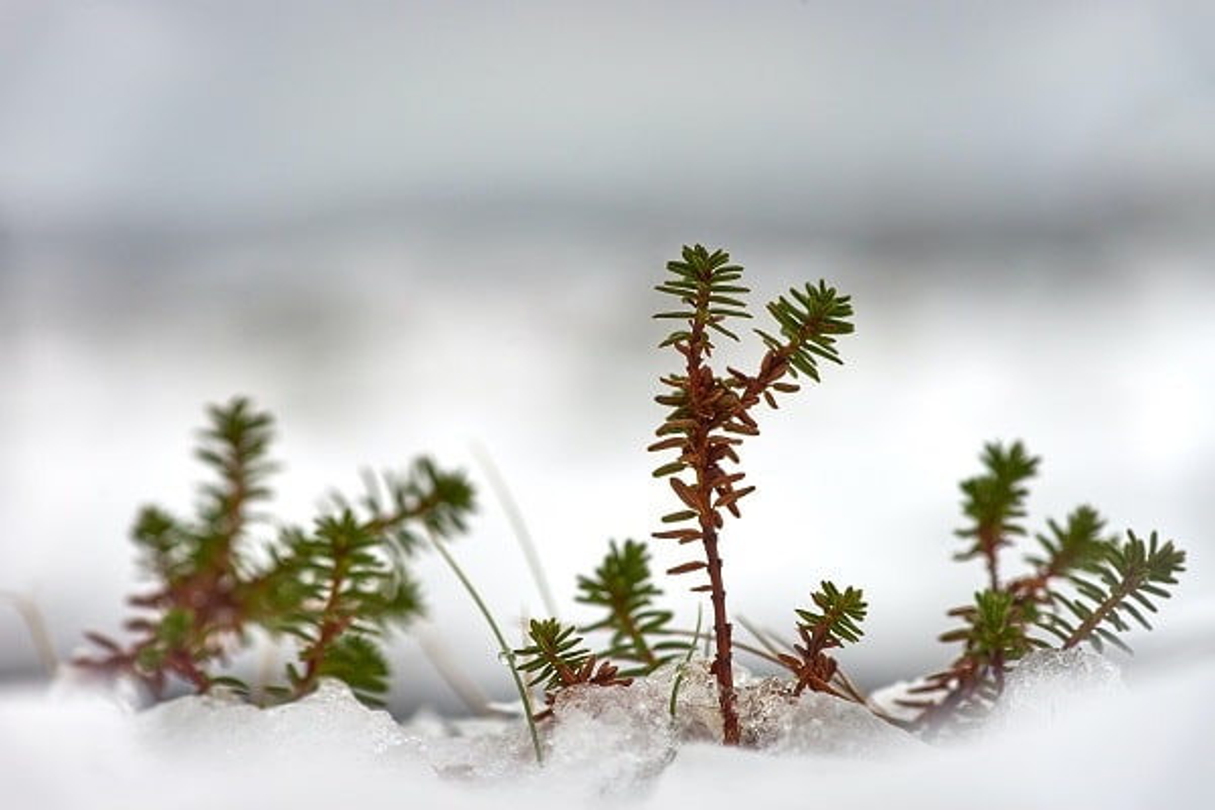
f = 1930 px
> For real, which is bigger: the tall central sprig @ column 727, row 416 or the thin green grass stem @ column 501, row 644?
1: the tall central sprig
2: the thin green grass stem
1
